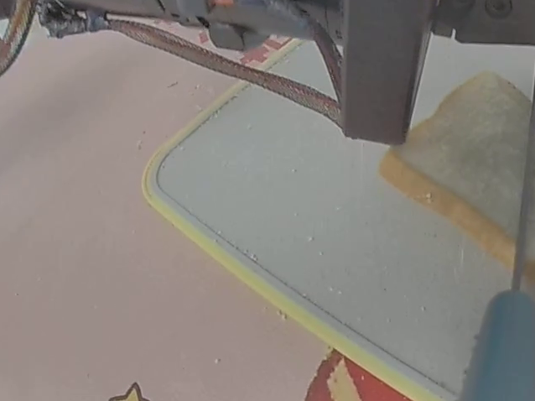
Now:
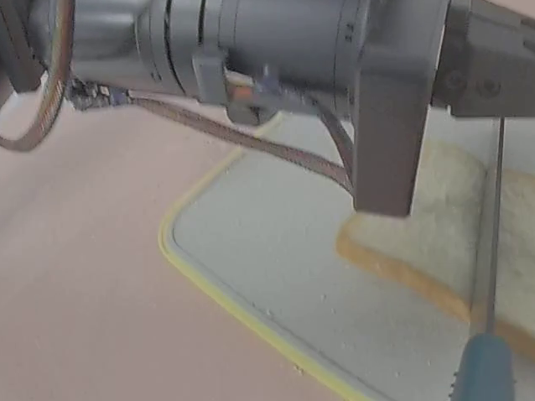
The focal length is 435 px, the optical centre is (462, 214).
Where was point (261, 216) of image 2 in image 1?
[248, 157]
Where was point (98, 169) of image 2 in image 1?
[83, 119]
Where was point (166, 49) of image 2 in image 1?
out of view
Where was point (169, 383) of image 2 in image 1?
[147, 331]
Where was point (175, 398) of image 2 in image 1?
[152, 346]
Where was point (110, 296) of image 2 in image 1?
[90, 244]
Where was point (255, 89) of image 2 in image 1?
out of view
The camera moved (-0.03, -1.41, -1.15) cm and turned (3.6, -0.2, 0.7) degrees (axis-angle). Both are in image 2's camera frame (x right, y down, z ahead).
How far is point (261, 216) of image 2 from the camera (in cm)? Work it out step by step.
Same point in image 1: (248, 157)
Lens distortion: too large to triangulate
Depth ≈ 20.2 cm
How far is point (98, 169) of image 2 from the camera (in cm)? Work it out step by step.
Same point in image 1: (83, 119)
Lens distortion: too large to triangulate
Depth ≈ 23.6 cm
